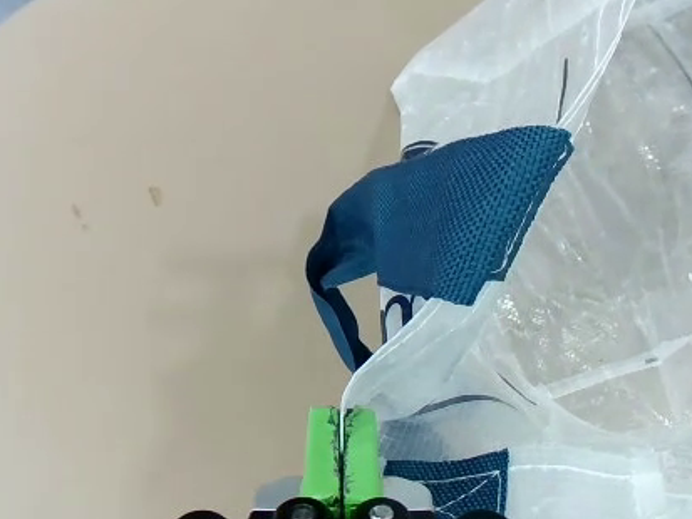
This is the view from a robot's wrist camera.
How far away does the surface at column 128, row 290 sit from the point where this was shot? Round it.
15 in
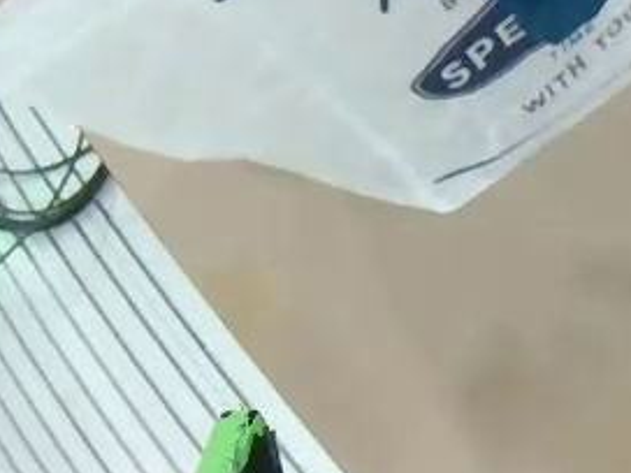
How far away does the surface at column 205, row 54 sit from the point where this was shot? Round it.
13 in
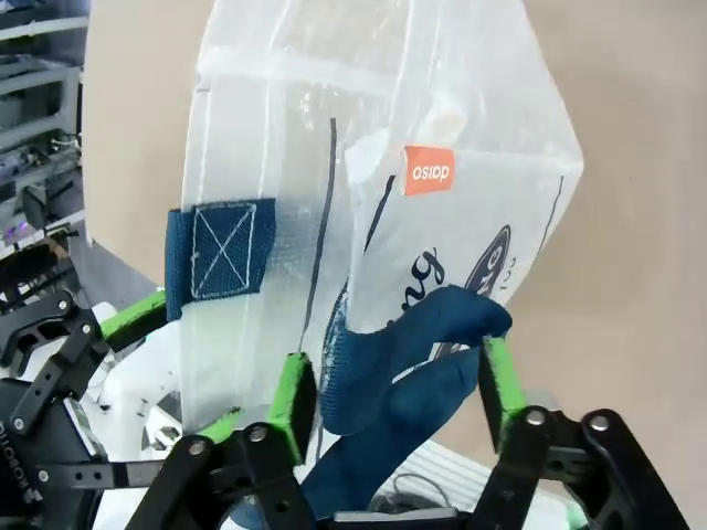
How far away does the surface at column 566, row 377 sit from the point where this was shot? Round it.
15 in
